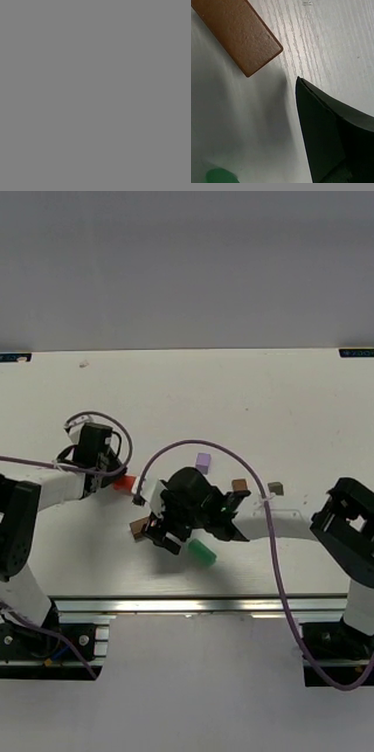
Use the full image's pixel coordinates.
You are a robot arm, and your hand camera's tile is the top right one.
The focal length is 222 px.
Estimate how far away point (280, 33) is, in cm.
16.7
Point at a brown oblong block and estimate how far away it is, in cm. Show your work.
Location: (236, 24)
Opposite edges: (218, 40), (255, 11)
Span in the image = sqrt((255 - 218)**2 + (40 - 11)**2) = 47 px
True span ~ 2.9 cm
Distance = focal length * true span / span in the image = 222 * 2.9 / 47 = 13.7 cm
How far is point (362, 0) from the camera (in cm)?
16.8
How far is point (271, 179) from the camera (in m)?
0.173
